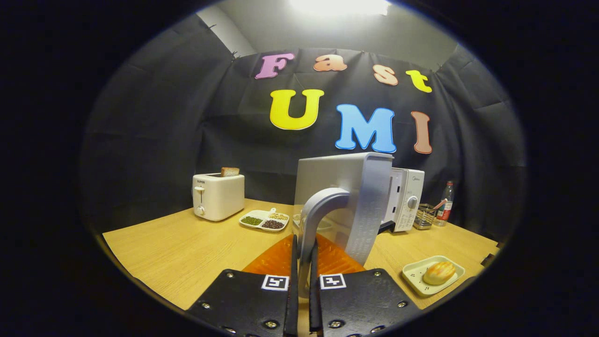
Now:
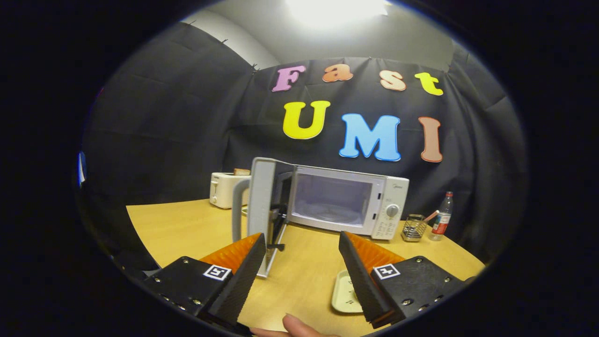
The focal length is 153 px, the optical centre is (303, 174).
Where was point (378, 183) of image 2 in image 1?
[397, 176]
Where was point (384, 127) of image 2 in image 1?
[380, 119]
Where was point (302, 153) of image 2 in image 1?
[292, 145]
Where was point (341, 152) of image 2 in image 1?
[338, 144]
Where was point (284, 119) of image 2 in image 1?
[271, 107]
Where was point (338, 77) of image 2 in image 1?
[331, 67]
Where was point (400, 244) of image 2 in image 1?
[415, 233]
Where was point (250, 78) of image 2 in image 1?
[228, 65]
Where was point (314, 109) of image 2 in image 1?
[306, 98]
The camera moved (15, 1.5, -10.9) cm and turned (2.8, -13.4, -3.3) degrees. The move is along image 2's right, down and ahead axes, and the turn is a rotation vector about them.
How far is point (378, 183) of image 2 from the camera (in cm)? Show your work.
Match in image 1: (397, 176)
Lens distortion: too large to triangulate
Estimated depth ~ 44.5 cm
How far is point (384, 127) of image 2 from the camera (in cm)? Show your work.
Match in image 1: (380, 119)
Lens distortion: too large to triangulate
Estimated depth ~ 72.2 cm
